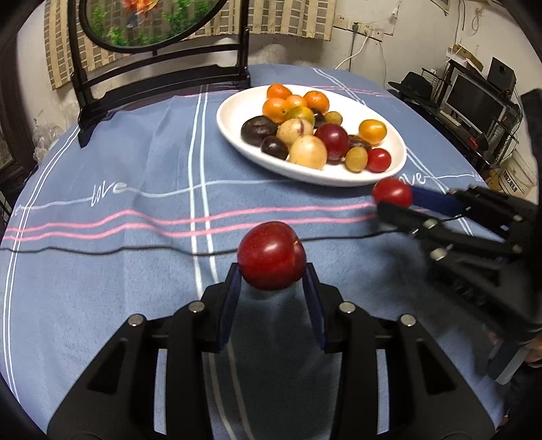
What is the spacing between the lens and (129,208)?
159mm

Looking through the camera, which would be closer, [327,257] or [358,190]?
[327,257]

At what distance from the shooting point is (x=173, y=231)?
165mm

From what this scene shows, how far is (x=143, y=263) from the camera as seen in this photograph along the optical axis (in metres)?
0.139

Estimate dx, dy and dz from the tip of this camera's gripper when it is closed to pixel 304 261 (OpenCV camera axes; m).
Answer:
(0.018, -0.009, -0.020)

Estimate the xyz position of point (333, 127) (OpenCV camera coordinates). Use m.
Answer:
(0.068, -0.095, 0.205)

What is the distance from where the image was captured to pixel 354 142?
22.1 centimetres

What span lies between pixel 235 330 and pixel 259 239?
7.0 cm

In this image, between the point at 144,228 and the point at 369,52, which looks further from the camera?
the point at 369,52

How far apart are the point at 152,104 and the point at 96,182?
0.229 meters

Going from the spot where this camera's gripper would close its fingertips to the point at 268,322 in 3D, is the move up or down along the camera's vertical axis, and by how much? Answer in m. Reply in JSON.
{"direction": "down", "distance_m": 0.038}

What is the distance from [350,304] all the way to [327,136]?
17.7 centimetres

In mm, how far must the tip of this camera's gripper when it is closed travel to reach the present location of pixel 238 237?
47

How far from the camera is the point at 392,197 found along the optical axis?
0.135 m

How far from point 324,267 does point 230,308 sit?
0.092m

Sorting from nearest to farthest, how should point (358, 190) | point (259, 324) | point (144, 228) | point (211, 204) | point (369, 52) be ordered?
point (259, 324) < point (144, 228) < point (211, 204) < point (358, 190) < point (369, 52)

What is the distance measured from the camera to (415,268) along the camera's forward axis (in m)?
0.155

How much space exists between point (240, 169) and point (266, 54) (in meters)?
0.958

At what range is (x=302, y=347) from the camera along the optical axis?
0.388ft

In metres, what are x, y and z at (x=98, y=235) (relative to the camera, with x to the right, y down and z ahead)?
(-0.169, 0.020, 0.151)

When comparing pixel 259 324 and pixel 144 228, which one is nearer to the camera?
pixel 259 324

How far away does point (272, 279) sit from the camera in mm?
103

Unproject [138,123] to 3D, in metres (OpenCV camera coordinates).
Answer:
(-0.223, -0.155, 0.275)

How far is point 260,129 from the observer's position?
21.9cm

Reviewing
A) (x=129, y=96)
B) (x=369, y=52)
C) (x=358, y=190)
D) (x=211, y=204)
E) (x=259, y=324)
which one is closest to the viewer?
(x=259, y=324)

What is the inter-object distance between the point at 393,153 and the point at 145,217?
0.297 meters

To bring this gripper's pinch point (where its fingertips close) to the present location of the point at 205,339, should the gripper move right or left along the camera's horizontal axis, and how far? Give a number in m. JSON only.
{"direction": "left", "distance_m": 0.023}
